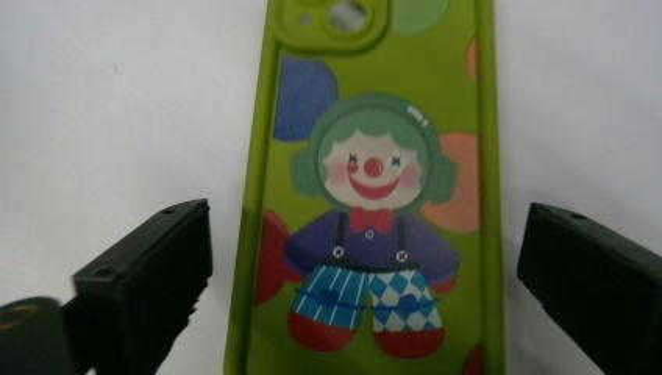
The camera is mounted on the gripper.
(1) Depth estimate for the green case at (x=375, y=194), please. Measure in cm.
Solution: 10.1 cm
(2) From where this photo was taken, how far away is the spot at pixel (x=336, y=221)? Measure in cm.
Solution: 10.0 cm
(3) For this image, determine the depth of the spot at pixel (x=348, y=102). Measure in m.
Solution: 0.106 m
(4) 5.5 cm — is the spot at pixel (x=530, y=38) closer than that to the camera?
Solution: no
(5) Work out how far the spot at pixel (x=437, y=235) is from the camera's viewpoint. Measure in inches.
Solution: 3.8 in
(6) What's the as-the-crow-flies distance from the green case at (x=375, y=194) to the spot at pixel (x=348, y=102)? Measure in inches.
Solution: 1.2 in
